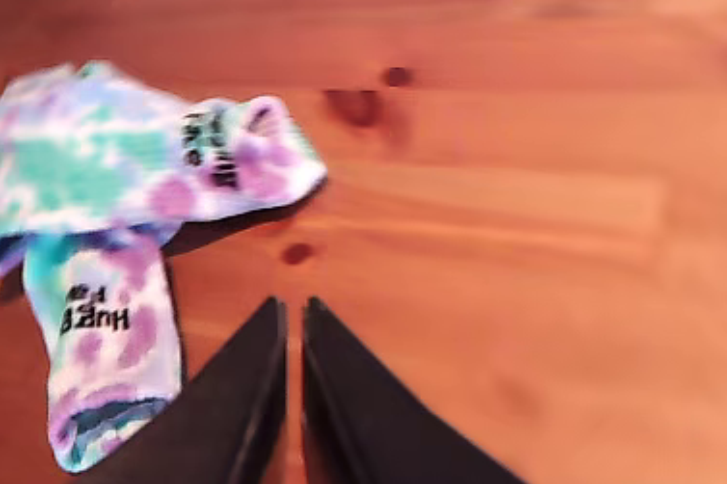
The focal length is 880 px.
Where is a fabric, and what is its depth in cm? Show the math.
Location: (101, 164)
Opposite edges: (26, 285), (306, 141)
Span in pixels = sqrt((306 - 26)**2 + (285 - 141)**2) = 315 px
Real span ~ 14.9 cm
Distance from the camera = focal length * real span / span in pixels = 880 * 14.9 / 315 = 41.6 cm
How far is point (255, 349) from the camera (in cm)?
11.1
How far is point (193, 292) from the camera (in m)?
0.409
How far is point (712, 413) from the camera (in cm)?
29.2
